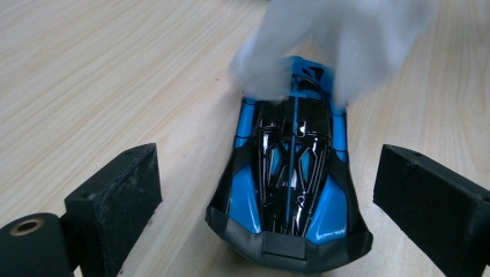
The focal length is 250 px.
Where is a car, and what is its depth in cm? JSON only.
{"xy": [283, 212], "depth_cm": 10.7}
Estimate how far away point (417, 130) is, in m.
0.169
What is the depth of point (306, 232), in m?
0.102
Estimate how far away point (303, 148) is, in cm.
12.4
